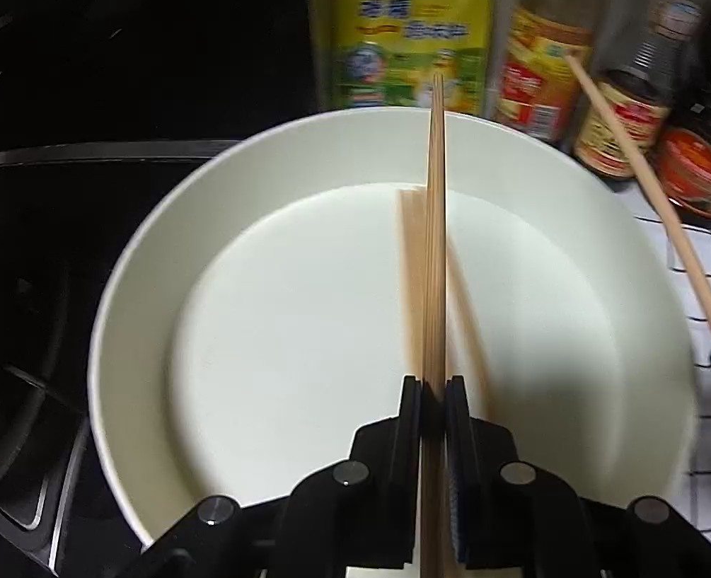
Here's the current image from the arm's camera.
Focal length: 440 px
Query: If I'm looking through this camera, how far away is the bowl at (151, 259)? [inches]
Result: 8.8 inches
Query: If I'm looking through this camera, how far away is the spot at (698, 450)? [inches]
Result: 7.7 inches
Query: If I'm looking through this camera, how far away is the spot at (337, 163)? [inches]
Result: 11.0 inches
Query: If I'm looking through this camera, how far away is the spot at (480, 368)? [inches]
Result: 8.6 inches
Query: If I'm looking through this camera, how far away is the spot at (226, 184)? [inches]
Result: 10.0 inches
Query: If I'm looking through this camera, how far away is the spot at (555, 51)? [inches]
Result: 9.3 inches
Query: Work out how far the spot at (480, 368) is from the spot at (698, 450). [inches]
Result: 6.3 inches
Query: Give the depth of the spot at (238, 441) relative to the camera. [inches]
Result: 8.2 inches
